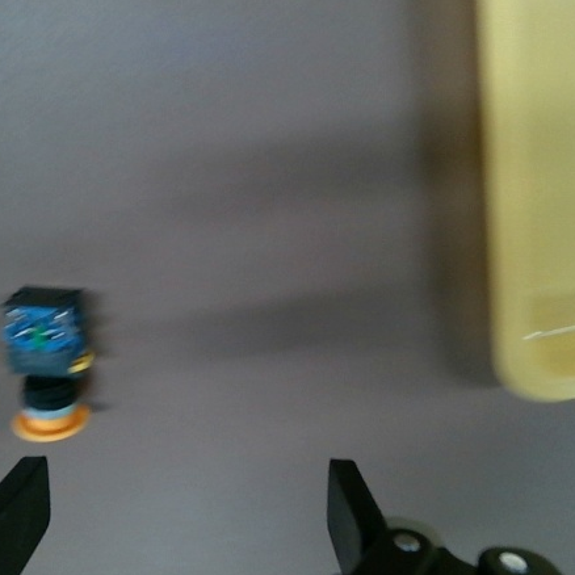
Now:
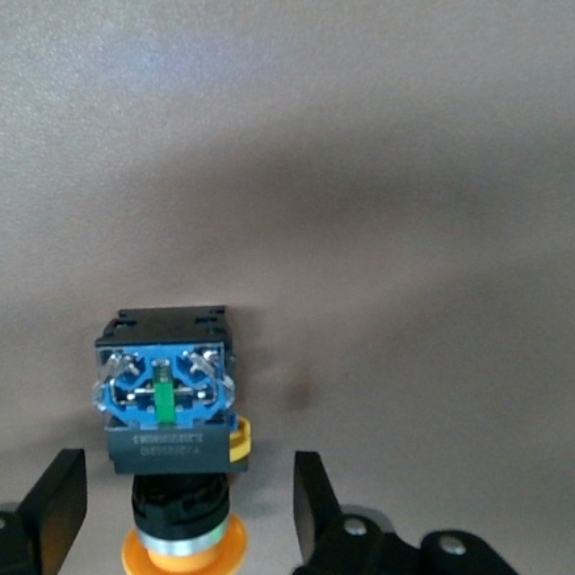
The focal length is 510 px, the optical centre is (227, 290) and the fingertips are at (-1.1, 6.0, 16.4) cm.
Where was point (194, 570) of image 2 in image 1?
[56, 429]
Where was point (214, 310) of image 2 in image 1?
[77, 289]
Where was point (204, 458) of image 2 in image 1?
[57, 368]
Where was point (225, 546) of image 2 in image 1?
[74, 418]
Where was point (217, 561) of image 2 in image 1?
[69, 425]
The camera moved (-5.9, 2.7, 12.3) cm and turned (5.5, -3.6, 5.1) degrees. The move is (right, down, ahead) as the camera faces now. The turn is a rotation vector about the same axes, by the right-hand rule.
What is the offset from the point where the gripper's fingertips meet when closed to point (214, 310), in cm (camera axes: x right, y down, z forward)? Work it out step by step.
In image 1: (77, 289)
Lens distortion: small
With the camera's turn undone = (77, 289) rotated by (-5.5, 3.6, -5.1) degrees = (113, 349)
Parallax in x = 113 - 214 = -101 px
Pixels from centre = 113 - 227 = -114 px
Depth = (focal length * move right - pixels from centre * move ahead) / parallax = (510 * (-5.9) - (-114) * 12.3) / (-101) = (-3009 - (-1402.2)) / (-101) = -1606.8 / (-101) = 15.9 cm
Right of the camera = (x - centre x) * depth / focal length = (214 - 227) * 15.9 / 510 = -0.4 cm
Down from the camera = (y - centre y) * depth / focal length = (310 - 290) * 15.9 / 510 = 0.6 cm
From the fingertips = (right, down, depth) - fingertips = (-0.4, 0.6, 15.9) - (-1.1, 6.0, 16.4) = (0.7, -5.4, -0.5) cm
Between the fingers? no
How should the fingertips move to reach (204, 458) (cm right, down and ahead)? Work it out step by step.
In image 1: (57, 368)
Lens distortion: small
With the camera's turn undone = (57, 368) rotated by (-5.5, 3.6, -5.1) degrees = (99, 431)
Parallax in x = 99 - 204 = -105 px
Pixels from centre = 99 - 227 = -128 px
Depth = (focal length * move right - pixels from centre * move ahead) / parallax = (510 * (-5.9) - (-128) * 12.3) / (-105) = (-3009 - (-1574.4)) / (-105) = -1434.6 / (-105) = 13.7 cm
Right of the camera = (x - centre x) * depth / focal length = (204 - 227) * 13.7 / 510 = -0.6 cm
Down from the camera = (y - centre y) * depth / focal length = (458 - 290) * 13.7 / 510 = 4.5 cm
From the fingertips = (right, down, depth) - fingertips = (-0.6, 4.5, 13.7) - (-1.1, 6.0, 16.4) = (0.5, -1.5, -2.7) cm
Between the fingers? maybe
